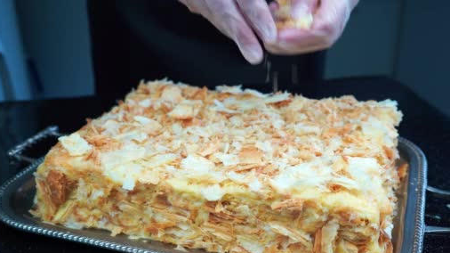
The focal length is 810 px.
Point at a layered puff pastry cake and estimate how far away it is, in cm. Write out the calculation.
Location: (234, 176)
Edges: (39, 166), (397, 184)
Size in the image = √((397 − 39)² + (184 − 166)²) = 358 px
Physical size ≈ 30.8 cm
Distance = focal length × physical size / size in the image = 810 × 30.8 / 358 = 69.7 cm
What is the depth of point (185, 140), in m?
0.75
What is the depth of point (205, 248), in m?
0.69
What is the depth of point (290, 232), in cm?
66.0
